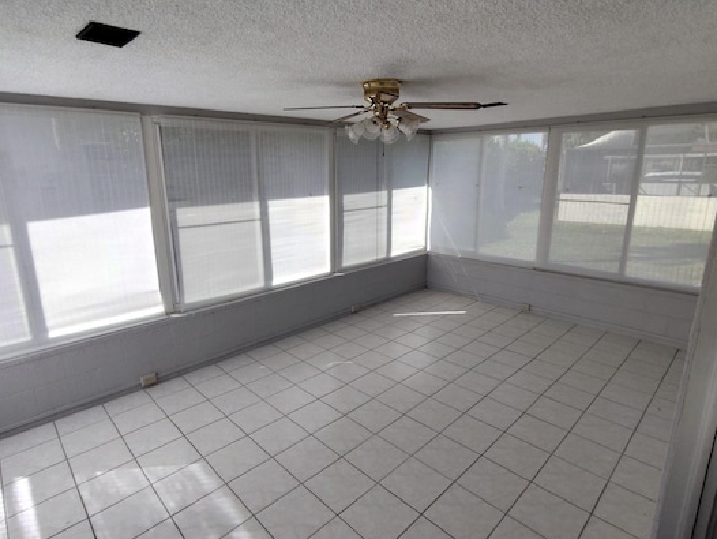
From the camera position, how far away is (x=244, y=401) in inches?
130

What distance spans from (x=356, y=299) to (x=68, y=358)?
126 inches

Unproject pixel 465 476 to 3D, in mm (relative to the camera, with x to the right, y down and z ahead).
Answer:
(675, 1307, 2507)

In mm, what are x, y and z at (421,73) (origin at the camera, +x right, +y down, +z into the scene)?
(367, -1141, 2234)

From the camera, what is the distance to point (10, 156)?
8.72 ft

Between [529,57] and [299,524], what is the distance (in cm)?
278

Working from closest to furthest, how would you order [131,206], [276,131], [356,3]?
[356,3] → [131,206] → [276,131]

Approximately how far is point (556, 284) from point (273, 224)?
11.7ft

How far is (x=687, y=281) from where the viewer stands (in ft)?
13.2

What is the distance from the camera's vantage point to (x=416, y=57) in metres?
1.95

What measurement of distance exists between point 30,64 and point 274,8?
151 cm

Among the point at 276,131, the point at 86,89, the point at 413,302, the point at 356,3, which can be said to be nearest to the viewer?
the point at 356,3

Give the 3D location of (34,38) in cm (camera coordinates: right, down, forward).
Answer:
(-135, -96, 158)

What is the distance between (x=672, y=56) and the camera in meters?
1.98

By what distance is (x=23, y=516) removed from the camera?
2.23 m

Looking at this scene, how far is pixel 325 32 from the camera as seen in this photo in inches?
62.5

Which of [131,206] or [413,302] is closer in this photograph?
[131,206]

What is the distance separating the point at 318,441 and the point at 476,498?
1103mm

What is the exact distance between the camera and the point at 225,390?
3.46m

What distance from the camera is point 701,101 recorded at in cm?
343

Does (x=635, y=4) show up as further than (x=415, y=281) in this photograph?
No

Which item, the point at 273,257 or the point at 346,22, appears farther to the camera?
the point at 273,257

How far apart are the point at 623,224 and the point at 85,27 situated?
4.92 metres
